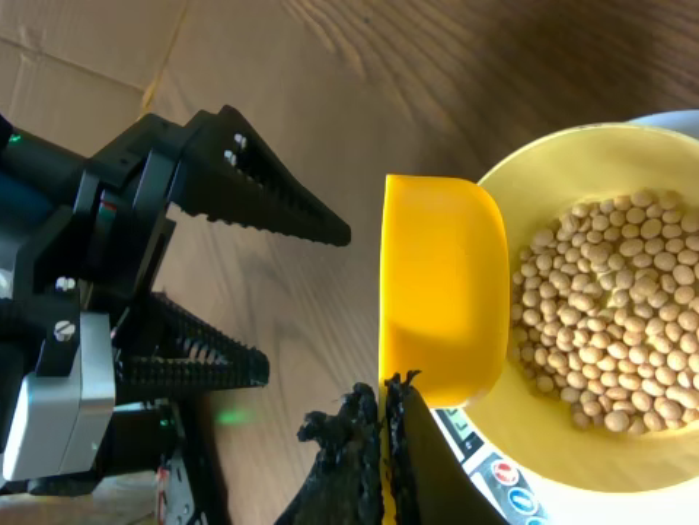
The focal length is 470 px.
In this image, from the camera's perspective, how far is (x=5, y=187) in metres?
0.176

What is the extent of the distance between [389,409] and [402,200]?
0.177 ft

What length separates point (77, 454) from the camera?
0.488ft

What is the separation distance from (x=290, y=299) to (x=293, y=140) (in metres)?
0.154

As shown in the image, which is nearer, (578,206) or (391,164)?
(578,206)

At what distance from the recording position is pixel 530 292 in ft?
0.638

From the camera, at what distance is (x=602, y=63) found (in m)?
0.238

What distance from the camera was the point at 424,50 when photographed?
0.339 meters

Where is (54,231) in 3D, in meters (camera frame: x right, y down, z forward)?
(-0.101, -0.011, 0.166)

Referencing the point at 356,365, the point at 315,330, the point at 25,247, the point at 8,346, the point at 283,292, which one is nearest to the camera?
the point at 8,346

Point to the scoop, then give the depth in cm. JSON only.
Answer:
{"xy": [444, 285], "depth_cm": 11.2}

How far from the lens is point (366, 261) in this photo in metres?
0.352

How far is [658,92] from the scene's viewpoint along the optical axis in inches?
8.50

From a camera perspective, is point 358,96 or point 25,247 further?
point 358,96

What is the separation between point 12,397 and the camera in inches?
5.31

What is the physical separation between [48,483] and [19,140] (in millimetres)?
355

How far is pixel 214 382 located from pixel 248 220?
97mm

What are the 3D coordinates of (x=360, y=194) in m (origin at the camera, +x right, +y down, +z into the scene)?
(0.009, -0.053, 0.368)
